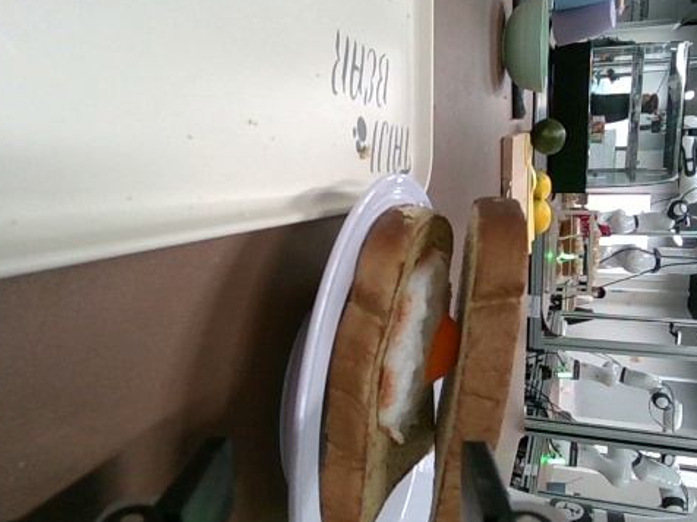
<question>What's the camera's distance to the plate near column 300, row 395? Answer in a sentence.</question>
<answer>The plate near column 300, row 395 sits 17.3 centimeters from the camera.</answer>
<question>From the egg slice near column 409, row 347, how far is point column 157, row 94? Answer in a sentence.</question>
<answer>A string stretched from the egg slice near column 409, row 347 to point column 157, row 94 would measure 13.9 centimeters.</answer>
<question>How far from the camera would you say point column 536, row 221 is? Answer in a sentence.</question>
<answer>From the lens, point column 536, row 221 is about 114.2 centimeters away.</answer>
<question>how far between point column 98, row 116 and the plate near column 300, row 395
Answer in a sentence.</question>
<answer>Point column 98, row 116 and the plate near column 300, row 395 sit about 9.4 centimeters from each other.</answer>
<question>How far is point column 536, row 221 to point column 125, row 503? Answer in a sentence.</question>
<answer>The distance from point column 536, row 221 to point column 125, row 503 is 109.5 centimeters.</answer>
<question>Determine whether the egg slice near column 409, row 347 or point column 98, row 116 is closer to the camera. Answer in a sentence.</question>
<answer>Of the egg slice near column 409, row 347 and point column 98, row 116, the one in front from the camera's view is point column 98, row 116.</answer>
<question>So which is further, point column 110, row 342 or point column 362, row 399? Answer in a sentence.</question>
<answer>Depth comparison of point column 110, row 342 and point column 362, row 399: the farther is point column 362, row 399.</answer>
